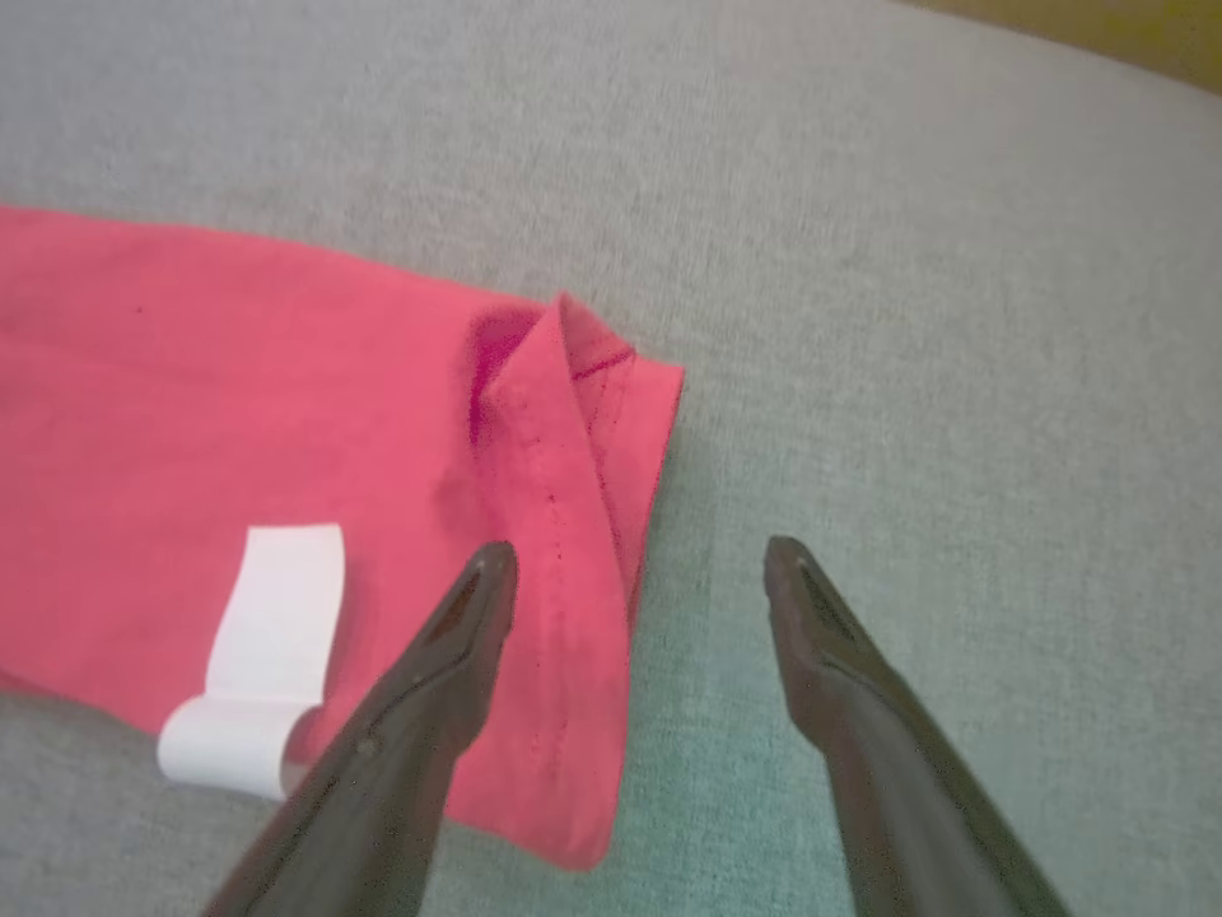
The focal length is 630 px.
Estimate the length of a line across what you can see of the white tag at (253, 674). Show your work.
Real size ≈ 5.2 cm
Edge pixels: (222, 787), (294, 527)
Size in the image = √((294 - 222)² + (787 - 527)²) = 270 px
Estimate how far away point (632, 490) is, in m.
0.145
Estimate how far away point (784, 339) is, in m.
0.179
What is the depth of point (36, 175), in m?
0.177
